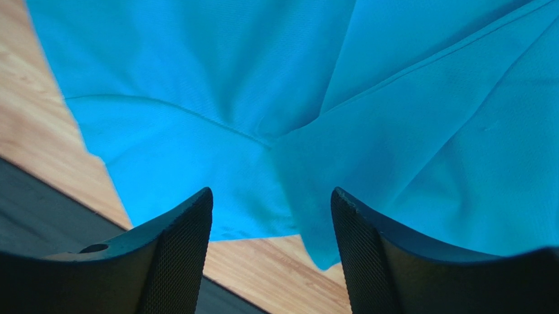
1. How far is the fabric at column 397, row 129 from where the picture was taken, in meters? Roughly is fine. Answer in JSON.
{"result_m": 0.16}
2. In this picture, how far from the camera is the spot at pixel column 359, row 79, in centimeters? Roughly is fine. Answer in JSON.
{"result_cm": 16}
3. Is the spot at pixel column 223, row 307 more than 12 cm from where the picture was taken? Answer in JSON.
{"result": true}
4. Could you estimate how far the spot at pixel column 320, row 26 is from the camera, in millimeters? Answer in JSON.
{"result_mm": 157}
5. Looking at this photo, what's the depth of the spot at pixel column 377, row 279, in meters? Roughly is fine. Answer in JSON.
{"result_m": 0.08}
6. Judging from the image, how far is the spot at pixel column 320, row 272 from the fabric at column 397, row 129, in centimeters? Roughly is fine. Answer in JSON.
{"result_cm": 13}
